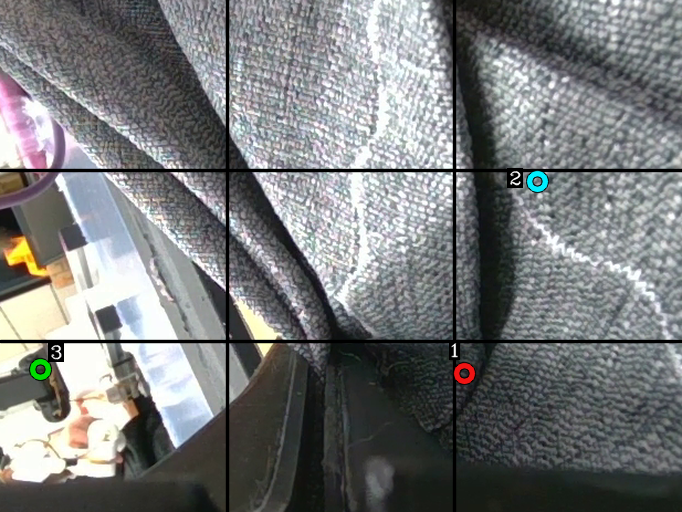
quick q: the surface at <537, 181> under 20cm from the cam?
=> yes
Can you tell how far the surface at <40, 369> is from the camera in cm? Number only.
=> 109
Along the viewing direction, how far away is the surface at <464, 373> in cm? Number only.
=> 11
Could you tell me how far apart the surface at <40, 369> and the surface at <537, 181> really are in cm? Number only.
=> 113
